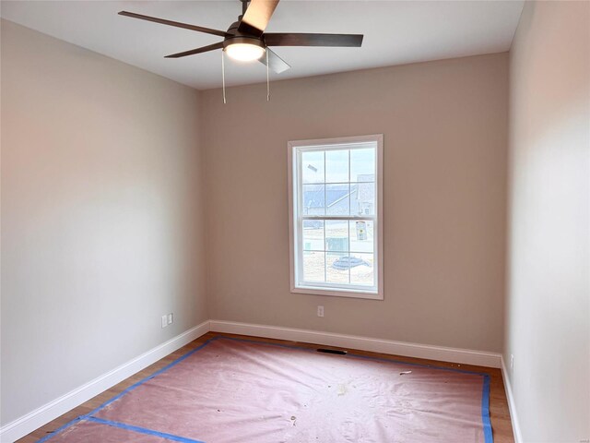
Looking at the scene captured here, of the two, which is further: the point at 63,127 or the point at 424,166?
the point at 424,166

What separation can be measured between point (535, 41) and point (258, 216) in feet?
9.04

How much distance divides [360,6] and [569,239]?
176cm

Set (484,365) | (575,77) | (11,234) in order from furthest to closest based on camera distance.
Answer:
(484,365) → (11,234) → (575,77)

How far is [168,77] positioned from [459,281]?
10.5ft

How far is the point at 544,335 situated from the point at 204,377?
99.7 inches

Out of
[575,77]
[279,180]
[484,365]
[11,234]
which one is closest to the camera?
[575,77]

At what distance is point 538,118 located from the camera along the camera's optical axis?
187cm

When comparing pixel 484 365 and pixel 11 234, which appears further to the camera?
pixel 484 365

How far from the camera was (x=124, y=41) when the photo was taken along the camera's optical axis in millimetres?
2842

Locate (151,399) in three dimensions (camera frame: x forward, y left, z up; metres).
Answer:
(2.94, 1.06, -1.31)

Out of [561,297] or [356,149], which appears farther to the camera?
[356,149]

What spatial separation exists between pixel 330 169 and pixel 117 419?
2.67m

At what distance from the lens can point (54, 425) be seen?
8.63 ft

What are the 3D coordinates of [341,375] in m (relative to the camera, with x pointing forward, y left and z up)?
(3.27, -0.38, -1.26)

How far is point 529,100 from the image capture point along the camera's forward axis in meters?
2.14

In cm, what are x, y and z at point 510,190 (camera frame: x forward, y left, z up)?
(296, -160, 23)

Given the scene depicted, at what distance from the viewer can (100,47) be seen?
2932 millimetres

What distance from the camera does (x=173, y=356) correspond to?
3.73 metres

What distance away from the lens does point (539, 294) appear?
5.99 ft

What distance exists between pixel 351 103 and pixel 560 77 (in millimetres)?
2279

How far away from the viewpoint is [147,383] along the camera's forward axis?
10.5 feet

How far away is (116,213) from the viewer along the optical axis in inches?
127
